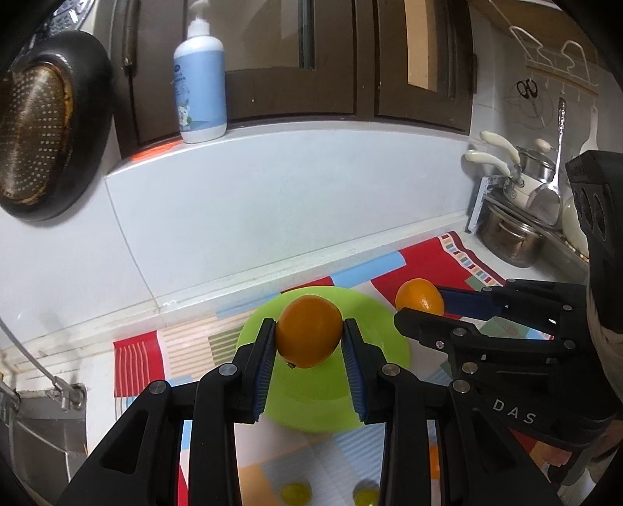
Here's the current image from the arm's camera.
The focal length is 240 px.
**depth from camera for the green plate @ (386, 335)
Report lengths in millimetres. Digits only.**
298

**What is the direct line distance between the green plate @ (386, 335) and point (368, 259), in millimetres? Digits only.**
159

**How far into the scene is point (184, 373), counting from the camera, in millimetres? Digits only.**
263

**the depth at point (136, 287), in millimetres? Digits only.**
268

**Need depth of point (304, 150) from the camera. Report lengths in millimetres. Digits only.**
275

